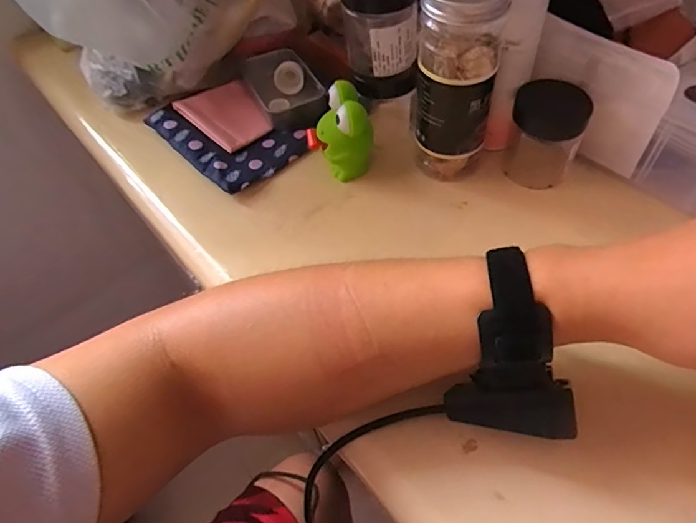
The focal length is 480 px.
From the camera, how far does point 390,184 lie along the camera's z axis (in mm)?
418

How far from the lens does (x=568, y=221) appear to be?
1.283 feet

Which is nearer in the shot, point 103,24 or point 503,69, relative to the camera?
point 503,69

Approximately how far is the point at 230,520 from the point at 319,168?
1.360 feet

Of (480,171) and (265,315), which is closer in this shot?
(265,315)

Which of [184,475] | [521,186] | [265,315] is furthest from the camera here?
[184,475]

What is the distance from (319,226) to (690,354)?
26.9cm

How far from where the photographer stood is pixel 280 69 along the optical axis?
0.481 m

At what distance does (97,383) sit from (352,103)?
25.6 centimetres

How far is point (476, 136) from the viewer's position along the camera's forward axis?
1.244ft

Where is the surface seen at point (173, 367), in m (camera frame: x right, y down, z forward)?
(-0.094, 0.057, 0.268)

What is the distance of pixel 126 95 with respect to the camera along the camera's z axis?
1.557 feet

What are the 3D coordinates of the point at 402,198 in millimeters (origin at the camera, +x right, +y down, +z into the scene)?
(47, -54, 412)

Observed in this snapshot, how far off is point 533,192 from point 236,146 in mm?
267

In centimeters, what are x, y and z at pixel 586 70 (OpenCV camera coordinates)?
(18.5, -14.9, 36.5)

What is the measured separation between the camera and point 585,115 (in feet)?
1.165

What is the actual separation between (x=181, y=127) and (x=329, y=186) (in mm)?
153

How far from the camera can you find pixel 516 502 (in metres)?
0.267

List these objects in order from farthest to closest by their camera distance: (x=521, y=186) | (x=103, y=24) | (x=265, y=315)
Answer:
(x=103, y=24) → (x=521, y=186) → (x=265, y=315)

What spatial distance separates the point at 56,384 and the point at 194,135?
27.3 cm

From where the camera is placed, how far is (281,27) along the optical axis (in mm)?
508

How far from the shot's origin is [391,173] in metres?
0.424
